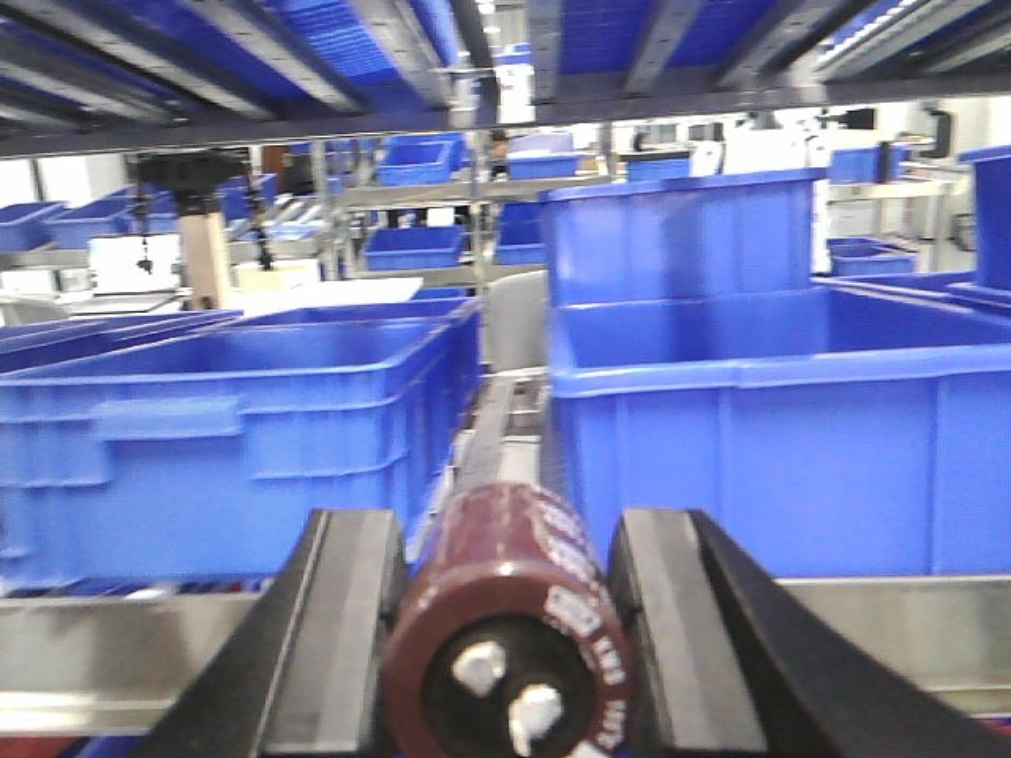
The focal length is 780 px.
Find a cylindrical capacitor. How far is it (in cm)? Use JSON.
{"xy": [506, 608], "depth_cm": 9.5}
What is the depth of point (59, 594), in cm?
58.3
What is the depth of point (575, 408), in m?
0.507
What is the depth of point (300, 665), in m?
0.085
